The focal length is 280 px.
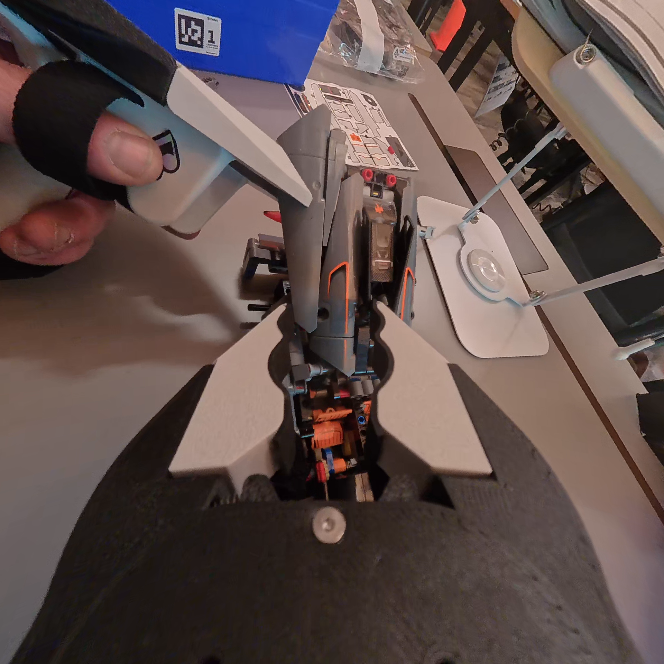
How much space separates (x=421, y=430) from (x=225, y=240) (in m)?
0.21

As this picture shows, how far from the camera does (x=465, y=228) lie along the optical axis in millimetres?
379

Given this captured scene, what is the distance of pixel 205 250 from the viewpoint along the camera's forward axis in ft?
0.71

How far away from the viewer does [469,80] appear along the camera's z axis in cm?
290.6

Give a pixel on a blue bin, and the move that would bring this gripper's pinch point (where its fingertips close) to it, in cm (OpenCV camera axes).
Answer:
(258, 36), offset (-7.4, -28.3, 12.8)

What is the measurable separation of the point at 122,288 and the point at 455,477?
8.31 inches

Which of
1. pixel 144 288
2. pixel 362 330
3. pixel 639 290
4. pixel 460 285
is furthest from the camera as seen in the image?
pixel 639 290

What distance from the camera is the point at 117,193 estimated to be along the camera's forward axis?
0.395 ft

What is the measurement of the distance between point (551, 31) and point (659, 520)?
1.676 feet

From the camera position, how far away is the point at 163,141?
0.12m

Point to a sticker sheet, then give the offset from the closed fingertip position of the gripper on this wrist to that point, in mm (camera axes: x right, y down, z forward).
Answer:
(362, 126), offset (42, -267, 229)

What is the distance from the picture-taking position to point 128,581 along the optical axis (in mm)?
43

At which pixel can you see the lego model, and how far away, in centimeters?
(344, 273), 14.1 centimeters

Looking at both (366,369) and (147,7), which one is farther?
(147,7)

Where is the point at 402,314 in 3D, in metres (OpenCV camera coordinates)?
(0.041, -0.010, 0.161)

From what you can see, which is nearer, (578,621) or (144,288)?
(578,621)

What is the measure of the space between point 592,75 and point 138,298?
34.5cm

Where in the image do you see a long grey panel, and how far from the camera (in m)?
[305,230], 0.139 m

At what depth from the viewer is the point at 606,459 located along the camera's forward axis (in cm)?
32.7

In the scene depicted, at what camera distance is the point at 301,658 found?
0.04m

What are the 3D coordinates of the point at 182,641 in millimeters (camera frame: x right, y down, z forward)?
(-20, 42, 38)
